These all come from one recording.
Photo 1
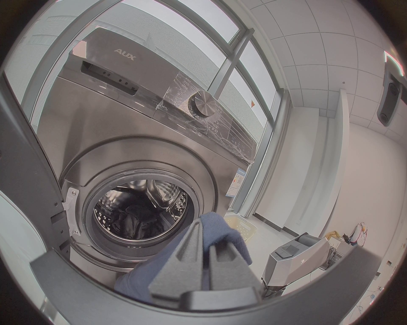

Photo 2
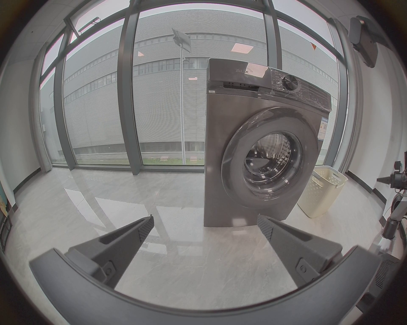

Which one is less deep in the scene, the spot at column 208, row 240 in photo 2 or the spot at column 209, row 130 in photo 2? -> the spot at column 209, row 130 in photo 2
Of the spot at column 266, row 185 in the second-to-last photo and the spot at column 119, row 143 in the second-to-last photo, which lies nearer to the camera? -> the spot at column 119, row 143 in the second-to-last photo
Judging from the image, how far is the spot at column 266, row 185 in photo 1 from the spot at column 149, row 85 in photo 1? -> 240 centimetres
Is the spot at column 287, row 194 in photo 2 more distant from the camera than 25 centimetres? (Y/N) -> Y
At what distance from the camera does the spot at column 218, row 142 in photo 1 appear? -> 28 centimetres
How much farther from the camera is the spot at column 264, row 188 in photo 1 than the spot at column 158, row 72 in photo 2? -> 118 centimetres
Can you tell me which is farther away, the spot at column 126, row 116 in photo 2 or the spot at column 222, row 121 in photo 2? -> the spot at column 126, row 116 in photo 2
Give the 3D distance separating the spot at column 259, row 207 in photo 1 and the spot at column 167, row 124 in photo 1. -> 258 centimetres
